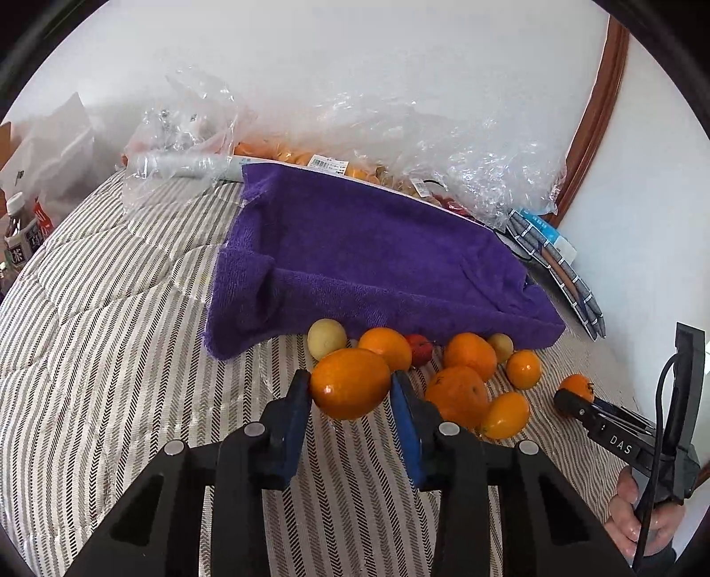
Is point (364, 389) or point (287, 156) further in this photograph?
point (287, 156)

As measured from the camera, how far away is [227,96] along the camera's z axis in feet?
0.632

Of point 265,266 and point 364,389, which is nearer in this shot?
point 364,389

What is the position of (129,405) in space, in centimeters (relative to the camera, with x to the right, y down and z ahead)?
(-11.3, 5.0, 9.8)

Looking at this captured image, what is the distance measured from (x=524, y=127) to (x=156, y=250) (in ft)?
1.901

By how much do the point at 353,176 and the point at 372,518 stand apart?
389 millimetres

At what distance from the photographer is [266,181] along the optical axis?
0.240 meters

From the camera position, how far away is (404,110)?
1.236 ft

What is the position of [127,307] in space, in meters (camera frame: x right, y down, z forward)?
(-0.146, 0.000, 0.134)

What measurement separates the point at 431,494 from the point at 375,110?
19.76 inches

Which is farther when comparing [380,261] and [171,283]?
[380,261]

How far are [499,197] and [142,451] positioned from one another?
0.530 metres

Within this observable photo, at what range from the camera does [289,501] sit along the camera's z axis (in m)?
0.097

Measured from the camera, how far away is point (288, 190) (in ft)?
0.883

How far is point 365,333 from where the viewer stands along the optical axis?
0.163 meters

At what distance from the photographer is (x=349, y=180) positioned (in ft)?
1.019

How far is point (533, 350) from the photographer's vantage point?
0.832 ft

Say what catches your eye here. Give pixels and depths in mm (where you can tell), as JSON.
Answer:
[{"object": "striped quilt", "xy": [111, 354]}, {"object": "big purple fluffy towel", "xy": [364, 262], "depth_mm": 245}, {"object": "bumpy round orange", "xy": [460, 392], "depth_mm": 139}]
